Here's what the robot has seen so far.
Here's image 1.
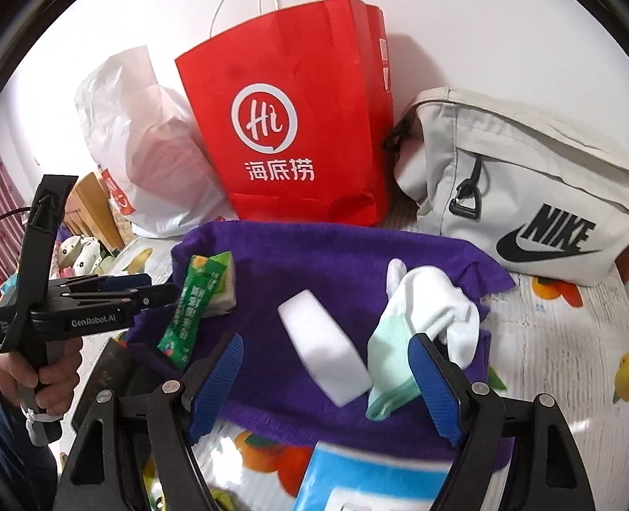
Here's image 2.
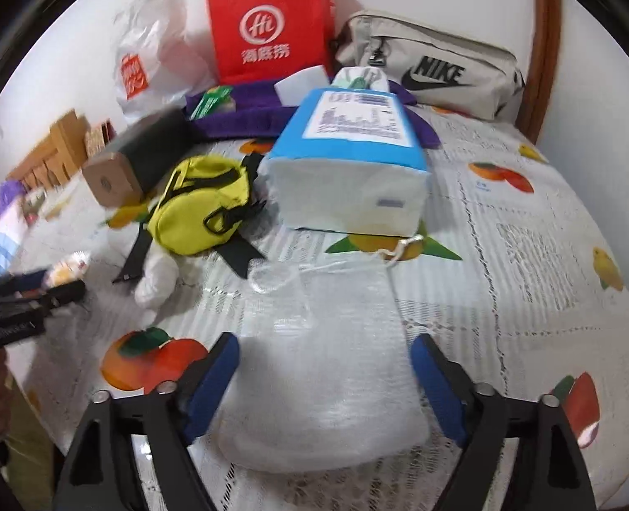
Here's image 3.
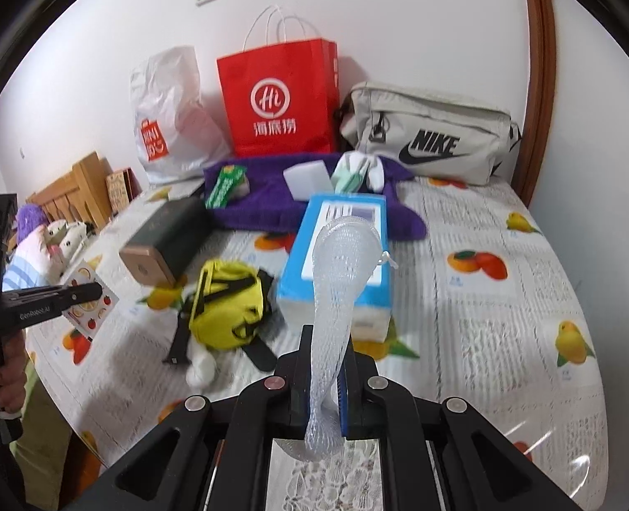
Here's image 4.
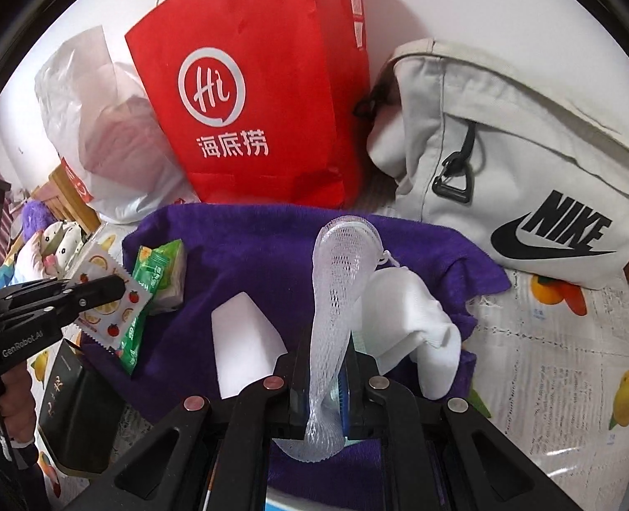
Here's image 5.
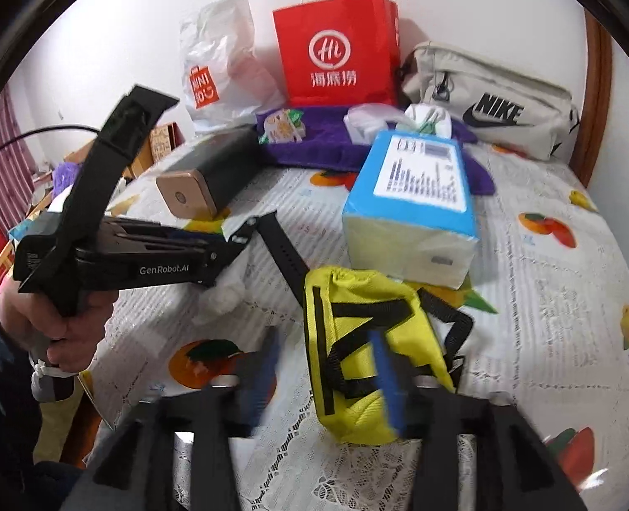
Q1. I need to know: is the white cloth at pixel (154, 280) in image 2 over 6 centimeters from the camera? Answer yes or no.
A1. yes

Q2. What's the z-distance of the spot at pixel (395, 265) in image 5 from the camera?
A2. From the lens, the spot at pixel (395, 265) in image 5 is about 17.4 centimeters away.

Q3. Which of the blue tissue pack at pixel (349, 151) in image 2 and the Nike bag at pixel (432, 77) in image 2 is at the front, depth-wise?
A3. Checking the blue tissue pack at pixel (349, 151) in image 2 against the Nike bag at pixel (432, 77) in image 2, the one with less depth is the blue tissue pack.

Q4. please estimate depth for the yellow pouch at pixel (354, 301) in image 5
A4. Looking through the camera, the yellow pouch at pixel (354, 301) in image 5 is about 15.2 centimeters away.

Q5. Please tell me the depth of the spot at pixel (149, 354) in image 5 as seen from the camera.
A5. The estimated depth of the spot at pixel (149, 354) in image 5 from the camera is 16.0 centimeters.

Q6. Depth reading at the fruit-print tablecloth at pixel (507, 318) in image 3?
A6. The fruit-print tablecloth at pixel (507, 318) in image 3 lies at roughly 20.8 centimeters from the camera.

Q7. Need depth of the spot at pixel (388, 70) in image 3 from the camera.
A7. The image puts the spot at pixel (388, 70) in image 3 at a depth of 45.0 centimeters.

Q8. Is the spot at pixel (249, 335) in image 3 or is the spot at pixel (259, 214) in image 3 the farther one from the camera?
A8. When the spot at pixel (249, 335) in image 3 and the spot at pixel (259, 214) in image 3 are compared by camera distance, the farther is the spot at pixel (259, 214) in image 3.

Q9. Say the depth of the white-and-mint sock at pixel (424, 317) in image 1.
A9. The white-and-mint sock at pixel (424, 317) in image 1 lies at roughly 16.1 centimeters from the camera.

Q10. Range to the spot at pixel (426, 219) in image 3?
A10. The spot at pixel (426, 219) in image 3 appears at a camera distance of 34.9 centimeters.

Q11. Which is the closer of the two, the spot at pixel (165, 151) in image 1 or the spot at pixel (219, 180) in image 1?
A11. Of the spot at pixel (165, 151) in image 1 and the spot at pixel (219, 180) in image 1, the lower depth value goes to the spot at pixel (165, 151) in image 1.

